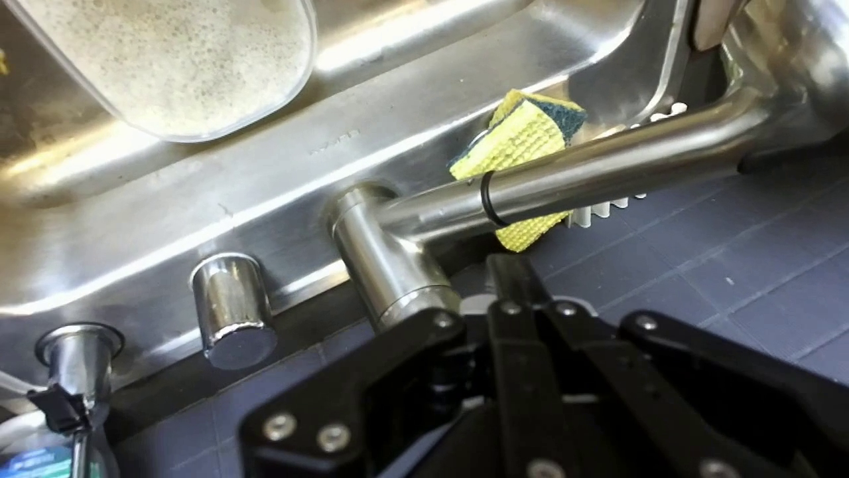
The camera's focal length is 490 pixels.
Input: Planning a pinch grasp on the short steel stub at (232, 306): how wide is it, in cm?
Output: I'd put it at 4.2 centimetres.
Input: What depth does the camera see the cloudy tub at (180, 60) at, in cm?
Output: 31.5 centimetres.
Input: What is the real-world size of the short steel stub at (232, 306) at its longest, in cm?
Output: Approximately 7.7 centimetres.
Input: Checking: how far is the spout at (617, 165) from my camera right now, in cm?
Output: It's roughly 20.3 centimetres from the lens.
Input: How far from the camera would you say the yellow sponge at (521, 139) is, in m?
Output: 0.308 metres, roughly.
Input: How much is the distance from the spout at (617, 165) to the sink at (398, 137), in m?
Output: It comes to 0.169 metres.
